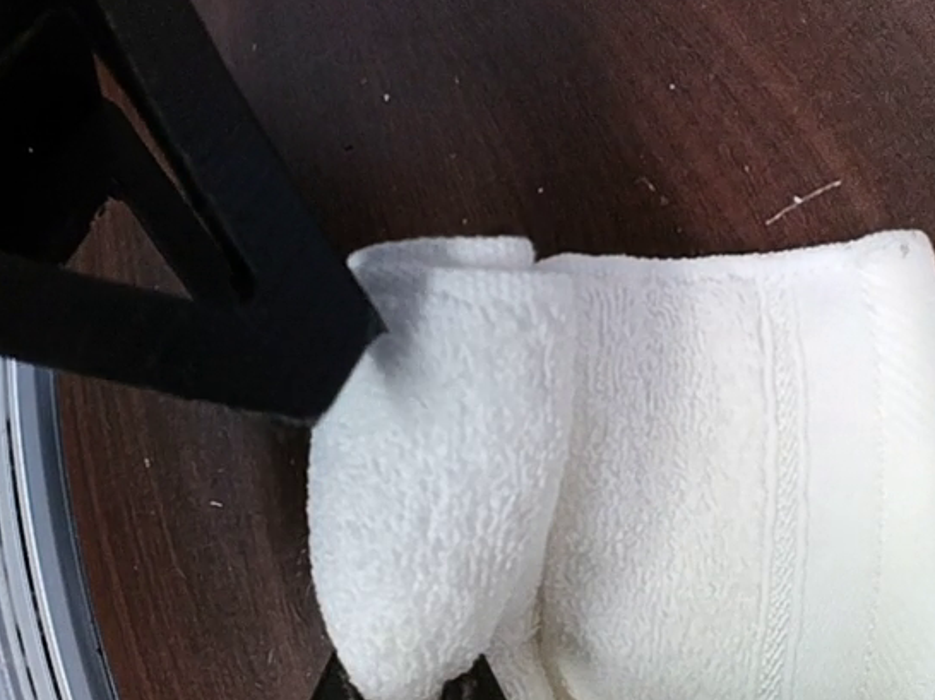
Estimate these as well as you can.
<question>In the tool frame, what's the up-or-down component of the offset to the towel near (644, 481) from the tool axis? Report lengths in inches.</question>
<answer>1.1 inches up</answer>
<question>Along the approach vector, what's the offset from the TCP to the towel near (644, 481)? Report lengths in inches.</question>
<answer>Roughly 0.5 inches</answer>
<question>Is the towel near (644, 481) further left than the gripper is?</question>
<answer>No</answer>
